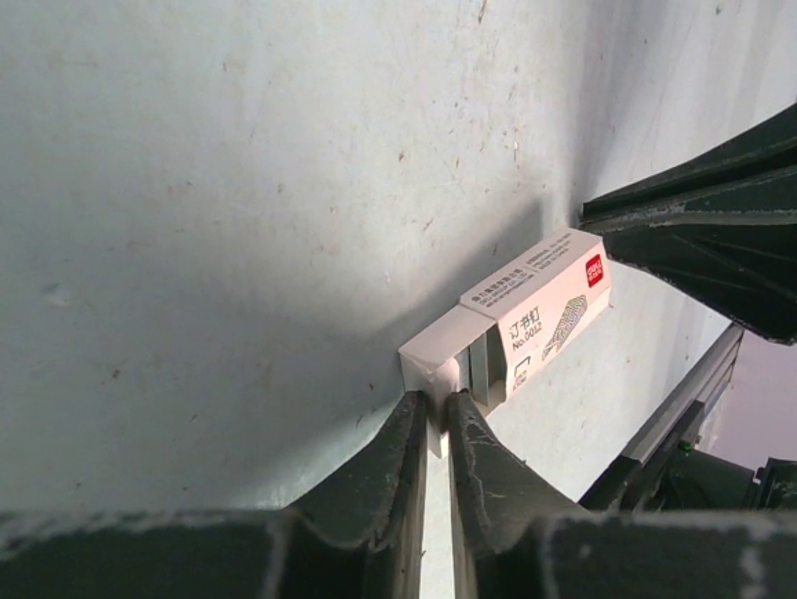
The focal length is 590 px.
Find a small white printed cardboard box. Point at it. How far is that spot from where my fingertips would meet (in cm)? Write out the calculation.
Where the fingertips would meet: at (435, 404), depth: about 14.9 cm
Small white printed cardboard box: at (534, 304), depth: about 16.2 cm
Ahead = object depth - fingertip depth = 16.2 - 14.9 = 1.3 cm
Right of the fingertips: about 2.7 cm
Down from the fingertips: about -2.6 cm
Straight-line distance = sqrt(ahead^2 + right^2 + down^2) = sqrt(1.3^2 + 2.7^2 + (-2.6)^2) = 4.0 cm
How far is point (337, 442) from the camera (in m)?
0.138
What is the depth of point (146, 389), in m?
0.094
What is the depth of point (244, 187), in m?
0.099
